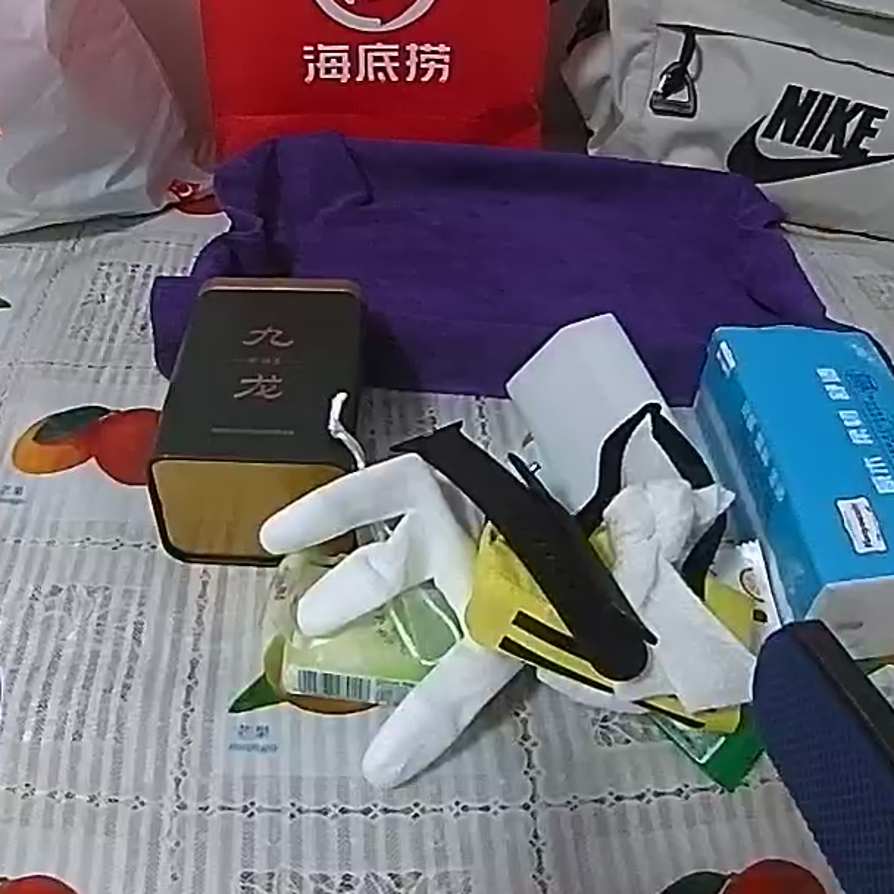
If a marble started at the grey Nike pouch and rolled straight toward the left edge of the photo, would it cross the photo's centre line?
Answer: Yes.
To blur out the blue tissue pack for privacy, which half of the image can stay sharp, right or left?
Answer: Left.
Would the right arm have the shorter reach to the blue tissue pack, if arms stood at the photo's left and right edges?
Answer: Yes.
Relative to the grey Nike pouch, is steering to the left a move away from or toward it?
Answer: Away from.
